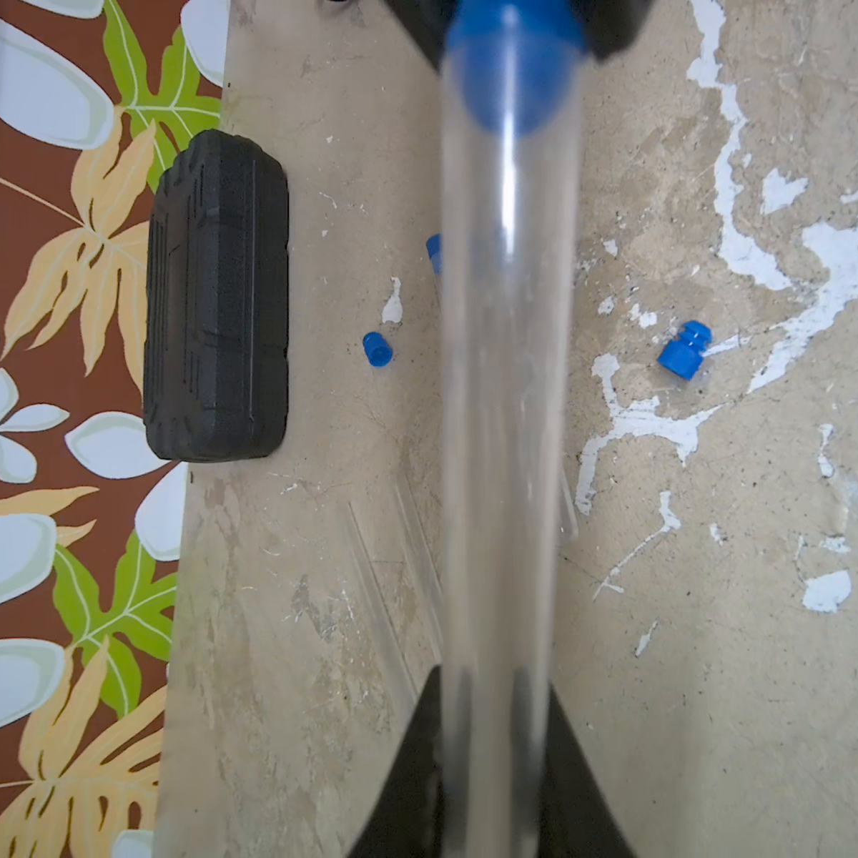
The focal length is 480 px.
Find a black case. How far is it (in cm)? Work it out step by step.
Pixel: (214, 406)
Edge pixels: (215, 461), (217, 131)
Apparent size = √((217 − 215)² + (461 − 131)²) = 330 px
Physical size ≈ 24.2 cm
Depth = focal length × physical size ÷ apparent size = 480 × 24.2 ÷ 330 = 35.2 cm
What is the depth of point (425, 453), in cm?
30.1
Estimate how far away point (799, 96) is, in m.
0.186
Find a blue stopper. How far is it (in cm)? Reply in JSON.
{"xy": [682, 359], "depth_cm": 19.4}
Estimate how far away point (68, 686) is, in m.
0.479
